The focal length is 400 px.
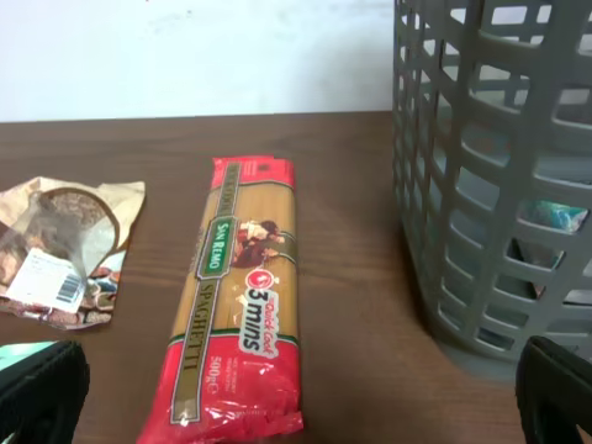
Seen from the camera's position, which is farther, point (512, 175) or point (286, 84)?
point (286, 84)

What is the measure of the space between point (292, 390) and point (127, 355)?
12.7 centimetres

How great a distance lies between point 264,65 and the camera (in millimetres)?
566

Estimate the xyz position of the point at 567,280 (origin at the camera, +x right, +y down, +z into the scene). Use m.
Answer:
(0.126, 0.027, 0.190)

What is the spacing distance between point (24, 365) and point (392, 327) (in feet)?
0.835

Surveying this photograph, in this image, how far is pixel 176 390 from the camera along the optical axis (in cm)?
22.8

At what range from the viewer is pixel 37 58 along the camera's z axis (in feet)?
1.829

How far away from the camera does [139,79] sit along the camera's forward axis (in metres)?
0.578

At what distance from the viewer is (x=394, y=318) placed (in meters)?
0.302

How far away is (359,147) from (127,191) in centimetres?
28.6

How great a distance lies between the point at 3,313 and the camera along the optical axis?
0.309m

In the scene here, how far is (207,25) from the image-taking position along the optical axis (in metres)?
0.532

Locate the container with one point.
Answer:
[459, 185]

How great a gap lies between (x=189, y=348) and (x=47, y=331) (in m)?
0.133

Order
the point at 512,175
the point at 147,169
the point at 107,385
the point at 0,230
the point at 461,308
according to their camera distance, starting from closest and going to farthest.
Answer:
the point at 512,175, the point at 461,308, the point at 107,385, the point at 0,230, the point at 147,169

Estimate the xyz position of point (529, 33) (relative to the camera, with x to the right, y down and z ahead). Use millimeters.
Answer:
(197, -159, 345)

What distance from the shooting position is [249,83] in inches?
22.87
